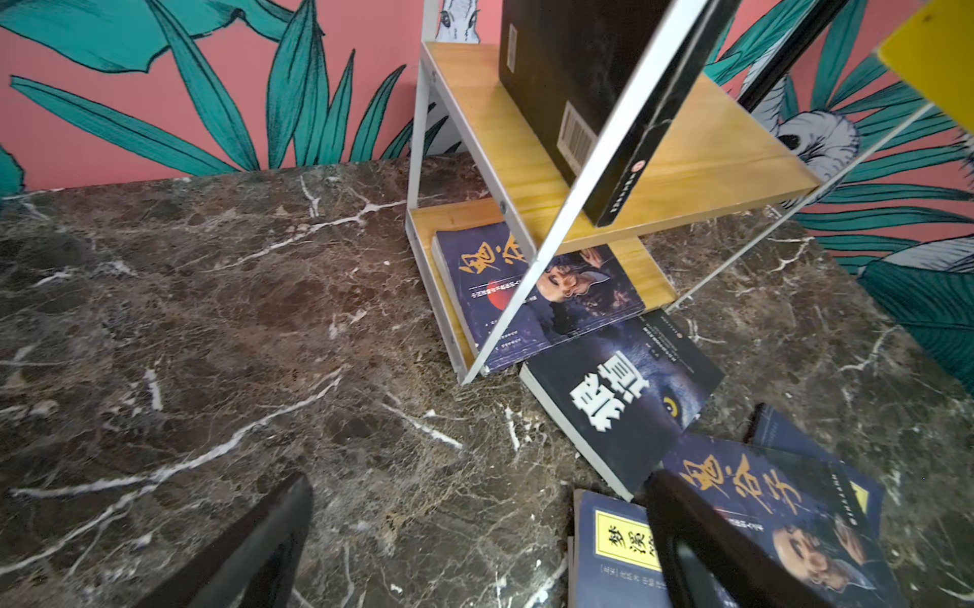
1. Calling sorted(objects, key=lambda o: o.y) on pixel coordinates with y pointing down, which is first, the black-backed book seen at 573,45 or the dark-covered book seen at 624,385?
The black-backed book.
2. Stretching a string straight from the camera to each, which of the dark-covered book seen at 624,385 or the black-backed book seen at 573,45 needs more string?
The dark-covered book.
